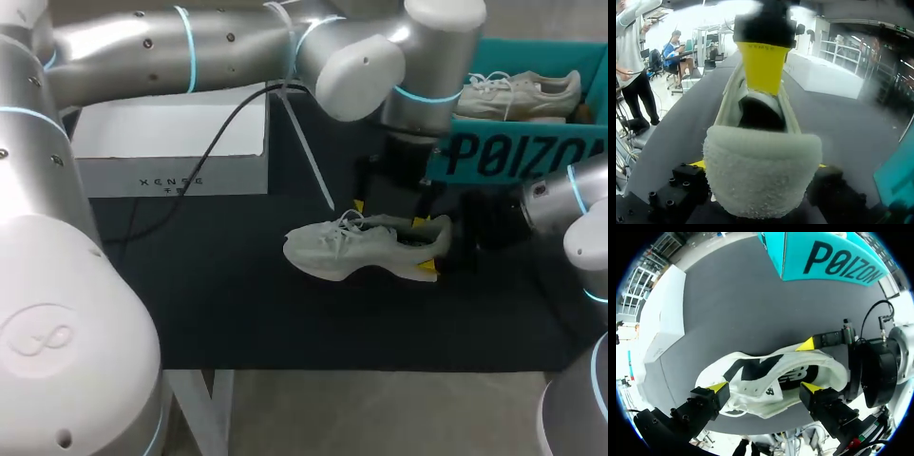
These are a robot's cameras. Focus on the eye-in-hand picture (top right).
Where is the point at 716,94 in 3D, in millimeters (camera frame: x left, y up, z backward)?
(125, 46, -287)

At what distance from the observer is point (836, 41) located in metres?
2.977

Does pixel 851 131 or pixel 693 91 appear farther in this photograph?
pixel 693 91

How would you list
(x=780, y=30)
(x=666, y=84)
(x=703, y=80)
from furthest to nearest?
1. (x=666, y=84)
2. (x=703, y=80)
3. (x=780, y=30)

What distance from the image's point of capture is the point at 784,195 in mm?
50

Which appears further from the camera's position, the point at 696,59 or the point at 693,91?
the point at 696,59

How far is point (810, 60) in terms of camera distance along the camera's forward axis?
33.2 centimetres

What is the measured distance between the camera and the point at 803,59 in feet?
1.237

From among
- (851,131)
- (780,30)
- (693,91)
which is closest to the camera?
(780,30)

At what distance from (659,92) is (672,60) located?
934 mm

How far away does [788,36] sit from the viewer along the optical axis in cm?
5.1

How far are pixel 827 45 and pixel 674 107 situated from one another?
532.1 cm

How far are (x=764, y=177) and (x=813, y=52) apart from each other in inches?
200.96

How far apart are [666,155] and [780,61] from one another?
189 mm

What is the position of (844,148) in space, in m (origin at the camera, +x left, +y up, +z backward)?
(-0.147, -0.064, -0.176)

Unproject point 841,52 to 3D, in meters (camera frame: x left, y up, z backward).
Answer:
(-2.646, 2.057, -3.070)

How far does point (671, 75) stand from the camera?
8.815 ft

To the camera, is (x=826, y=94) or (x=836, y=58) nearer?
(x=826, y=94)

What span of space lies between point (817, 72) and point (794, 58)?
0.159 metres

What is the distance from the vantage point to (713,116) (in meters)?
0.211

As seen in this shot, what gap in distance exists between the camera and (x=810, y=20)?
3.418m

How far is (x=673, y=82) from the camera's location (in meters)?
2.334

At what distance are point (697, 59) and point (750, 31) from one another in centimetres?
230.3
